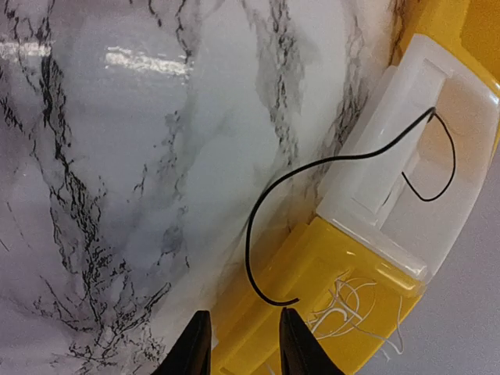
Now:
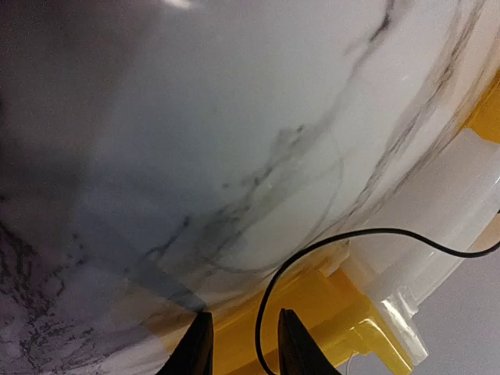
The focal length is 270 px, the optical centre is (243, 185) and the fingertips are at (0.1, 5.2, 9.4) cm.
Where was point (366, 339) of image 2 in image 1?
[338, 256]
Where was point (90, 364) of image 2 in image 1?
[139, 323]
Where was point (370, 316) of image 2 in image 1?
[328, 233]
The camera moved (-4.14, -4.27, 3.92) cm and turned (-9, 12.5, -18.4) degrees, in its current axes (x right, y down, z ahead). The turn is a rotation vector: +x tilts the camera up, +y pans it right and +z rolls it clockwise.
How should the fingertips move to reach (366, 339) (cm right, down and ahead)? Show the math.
In image 1: (338, 256)
Lens distortion: too large to triangulate
Depth by eye ≈ 8.9 cm
Right of the camera ≈ 4.9 cm
Down from the camera ≈ 6.2 cm
Offset = (right, down, depth) - fingertips = (4.9, 6.2, 8.9) - (0.1, 5.2, 9.4) = (4.8, 1.0, -0.5) cm
Between the fingers? maybe
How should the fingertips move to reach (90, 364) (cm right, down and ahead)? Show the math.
In image 1: (139, 323)
Lens distortion: too large to triangulate
Depth by eye ≈ 8.0 cm
Right of the camera ≈ -6.2 cm
Down from the camera ≈ 7.2 cm
Offset = (right, down, depth) - fingertips = (-6.2, 7.2, 8.0) - (0.1, 5.2, 9.4) = (-6.3, 2.0, -1.4) cm
Between the fingers? no
